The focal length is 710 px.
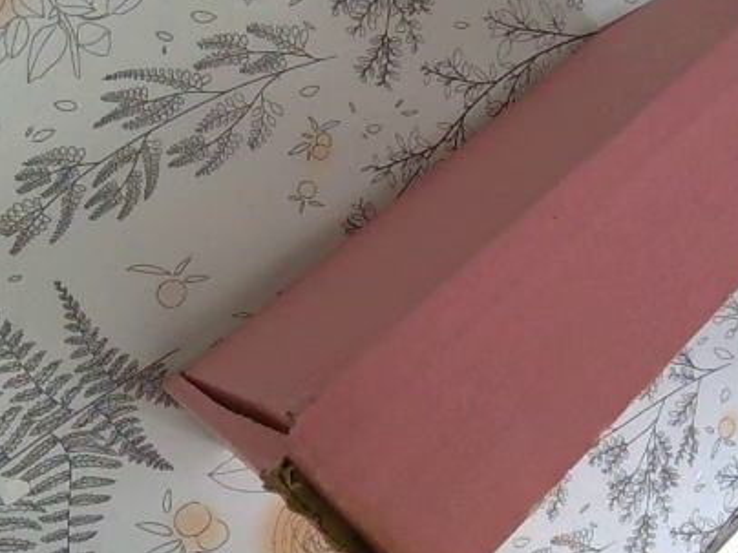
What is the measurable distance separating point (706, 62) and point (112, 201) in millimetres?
154

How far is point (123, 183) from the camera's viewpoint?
20.5 cm

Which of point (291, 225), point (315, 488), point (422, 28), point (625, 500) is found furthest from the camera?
point (625, 500)

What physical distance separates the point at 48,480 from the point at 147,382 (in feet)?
0.122

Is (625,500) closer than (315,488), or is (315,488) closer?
(315,488)

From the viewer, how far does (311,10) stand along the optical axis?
0.229 metres

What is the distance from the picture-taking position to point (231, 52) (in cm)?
21.8

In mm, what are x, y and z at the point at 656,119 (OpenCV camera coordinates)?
(45, -24, 111)

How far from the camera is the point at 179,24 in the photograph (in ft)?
0.700

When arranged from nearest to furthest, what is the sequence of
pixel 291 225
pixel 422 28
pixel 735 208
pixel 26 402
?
pixel 735 208 < pixel 26 402 < pixel 291 225 < pixel 422 28

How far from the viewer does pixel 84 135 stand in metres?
0.202

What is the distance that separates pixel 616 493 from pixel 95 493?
186 millimetres

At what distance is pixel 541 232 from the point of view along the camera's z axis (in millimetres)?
101

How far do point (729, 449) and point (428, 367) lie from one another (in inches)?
9.85

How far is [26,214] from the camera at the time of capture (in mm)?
195

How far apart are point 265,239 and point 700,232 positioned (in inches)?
5.39

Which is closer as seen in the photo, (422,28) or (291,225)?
(291,225)

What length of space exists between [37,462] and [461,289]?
14.9cm

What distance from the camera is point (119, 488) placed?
0.652 ft

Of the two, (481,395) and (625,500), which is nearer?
(481,395)

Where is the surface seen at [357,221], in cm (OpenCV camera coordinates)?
(-0.4, -1.7, 23.1)

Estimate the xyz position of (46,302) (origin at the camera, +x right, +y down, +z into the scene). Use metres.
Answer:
(-0.088, 0.007, 0.195)

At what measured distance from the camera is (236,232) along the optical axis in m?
0.216
